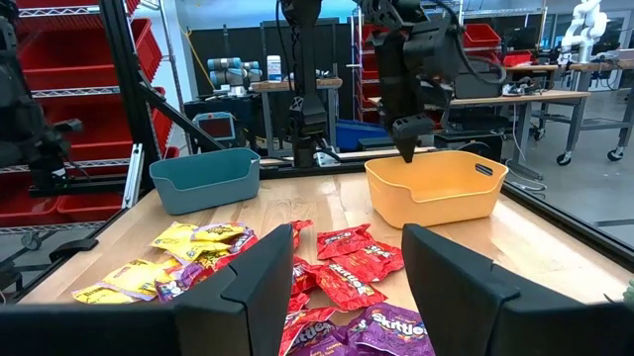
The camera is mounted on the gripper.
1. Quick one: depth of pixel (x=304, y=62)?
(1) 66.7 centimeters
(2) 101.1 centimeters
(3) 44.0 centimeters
1
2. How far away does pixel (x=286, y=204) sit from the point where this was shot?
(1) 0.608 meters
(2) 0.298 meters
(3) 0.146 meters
1
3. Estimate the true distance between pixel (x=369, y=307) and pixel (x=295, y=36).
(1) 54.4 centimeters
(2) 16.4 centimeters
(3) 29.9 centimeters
1
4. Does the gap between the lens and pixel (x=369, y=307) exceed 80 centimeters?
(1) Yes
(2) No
2
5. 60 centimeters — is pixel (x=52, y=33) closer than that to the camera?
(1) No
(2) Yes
1
